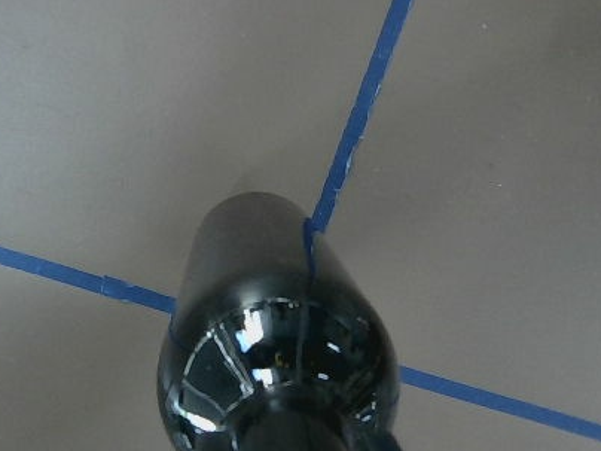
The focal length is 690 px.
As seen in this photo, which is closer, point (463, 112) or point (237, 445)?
point (237, 445)

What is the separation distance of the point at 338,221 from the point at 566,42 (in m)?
0.149

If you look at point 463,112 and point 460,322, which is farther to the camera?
point 460,322

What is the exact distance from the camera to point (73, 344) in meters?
0.383

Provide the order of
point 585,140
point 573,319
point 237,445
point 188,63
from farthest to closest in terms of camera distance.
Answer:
point 573,319
point 585,140
point 188,63
point 237,445

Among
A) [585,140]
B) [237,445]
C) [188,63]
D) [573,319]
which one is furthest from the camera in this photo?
[573,319]

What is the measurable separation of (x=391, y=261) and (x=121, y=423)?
18.3cm

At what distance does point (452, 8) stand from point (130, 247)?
211 mm

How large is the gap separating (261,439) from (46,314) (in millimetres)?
252

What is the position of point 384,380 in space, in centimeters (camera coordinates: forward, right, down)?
(20.7, 2.5, 4.6)

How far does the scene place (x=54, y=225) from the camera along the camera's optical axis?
36.5 cm

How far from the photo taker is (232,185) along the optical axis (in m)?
0.368

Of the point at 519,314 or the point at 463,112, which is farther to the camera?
the point at 519,314

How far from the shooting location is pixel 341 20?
35.3 centimetres

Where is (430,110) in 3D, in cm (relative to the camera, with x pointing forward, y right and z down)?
(36.9, 6.8, -6.0)

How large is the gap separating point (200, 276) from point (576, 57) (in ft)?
0.812

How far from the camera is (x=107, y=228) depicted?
36.8cm

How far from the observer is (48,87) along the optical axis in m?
0.346

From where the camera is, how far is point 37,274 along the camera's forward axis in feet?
1.215

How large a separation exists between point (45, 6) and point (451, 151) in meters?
0.223

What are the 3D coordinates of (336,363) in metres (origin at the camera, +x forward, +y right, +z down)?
(0.195, 0.010, 0.039)

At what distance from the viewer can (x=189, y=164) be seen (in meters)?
0.363

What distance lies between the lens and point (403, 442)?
417 mm
